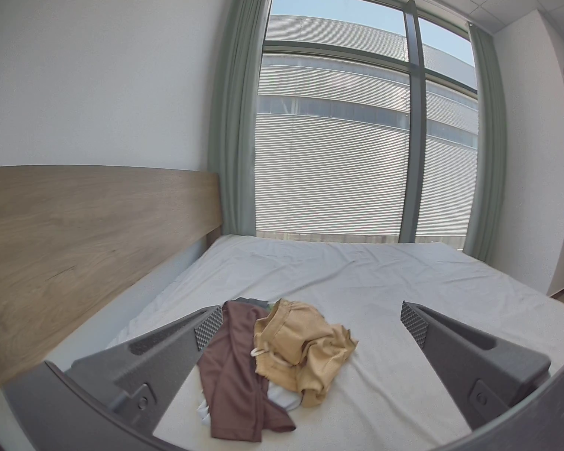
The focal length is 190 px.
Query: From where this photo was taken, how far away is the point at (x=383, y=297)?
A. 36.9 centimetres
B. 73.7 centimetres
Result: B. 73.7 centimetres
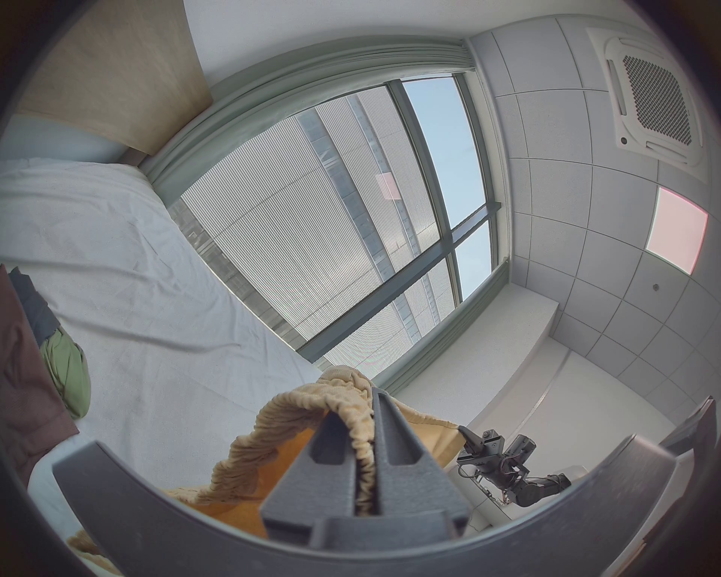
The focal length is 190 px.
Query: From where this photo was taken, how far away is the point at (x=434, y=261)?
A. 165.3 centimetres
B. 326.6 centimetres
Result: A. 165.3 centimetres
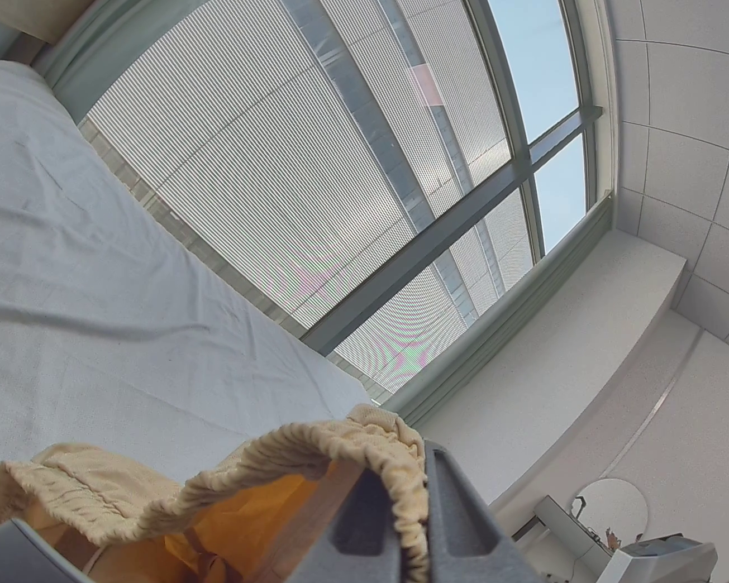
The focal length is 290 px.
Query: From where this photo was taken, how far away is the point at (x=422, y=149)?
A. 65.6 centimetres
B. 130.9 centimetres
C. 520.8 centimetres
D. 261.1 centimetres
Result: B. 130.9 centimetres
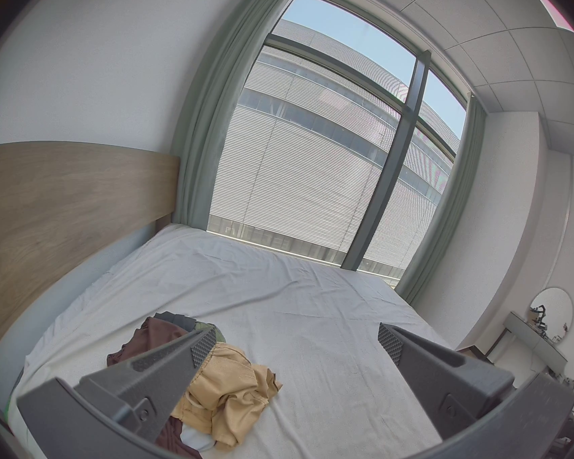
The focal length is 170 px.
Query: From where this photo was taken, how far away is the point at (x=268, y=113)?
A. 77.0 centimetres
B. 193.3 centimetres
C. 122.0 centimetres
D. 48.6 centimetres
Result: C. 122.0 centimetres
